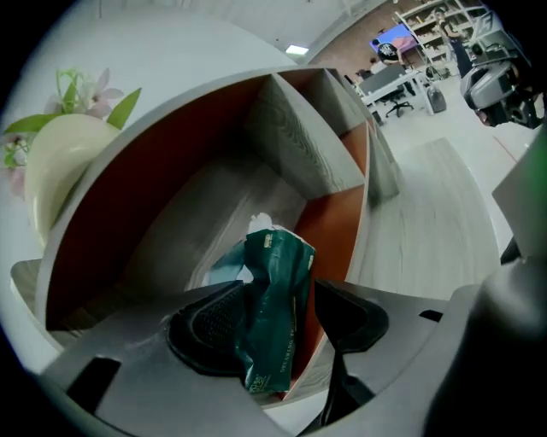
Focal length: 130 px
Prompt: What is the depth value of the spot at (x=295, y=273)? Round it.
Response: Close to 13 cm.

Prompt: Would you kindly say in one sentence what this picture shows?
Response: It shows a fisheye view of a gripper at a shelf compartment holding a dark green packet, with an office-like room behind.

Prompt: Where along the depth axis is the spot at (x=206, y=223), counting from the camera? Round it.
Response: Roughly 17 cm.

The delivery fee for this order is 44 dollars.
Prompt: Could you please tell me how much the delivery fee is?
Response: The delivery fee is 44 dollars.

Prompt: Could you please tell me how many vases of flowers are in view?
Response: Just one.

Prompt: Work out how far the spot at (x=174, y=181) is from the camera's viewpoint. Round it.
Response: Depth: 13 cm.

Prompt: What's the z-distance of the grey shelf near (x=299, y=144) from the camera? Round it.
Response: It's 18 cm away.

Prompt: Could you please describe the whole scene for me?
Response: A gripper with black fingertips is reaching towards a dark green packet in a compartment of a wood-grain shelf with reddish-brown inner sides. A cream vase with flowers stands to the left. In the background there is a bright room with a desk, an office chair and more shelving.

